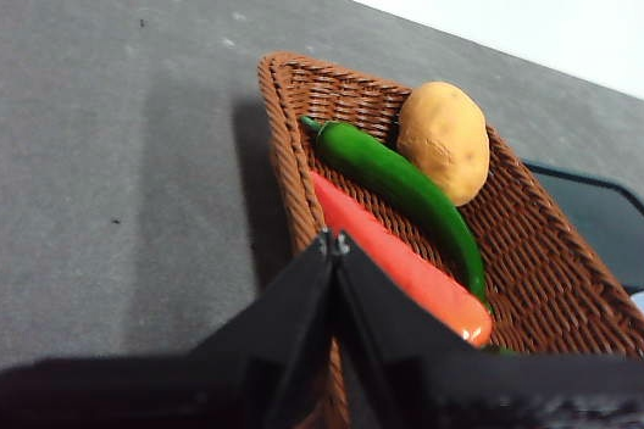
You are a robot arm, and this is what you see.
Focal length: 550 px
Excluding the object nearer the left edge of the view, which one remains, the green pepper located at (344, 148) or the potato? the potato
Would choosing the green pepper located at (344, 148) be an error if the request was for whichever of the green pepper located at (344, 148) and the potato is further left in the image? no
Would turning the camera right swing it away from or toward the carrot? toward
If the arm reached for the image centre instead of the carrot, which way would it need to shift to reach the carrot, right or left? right
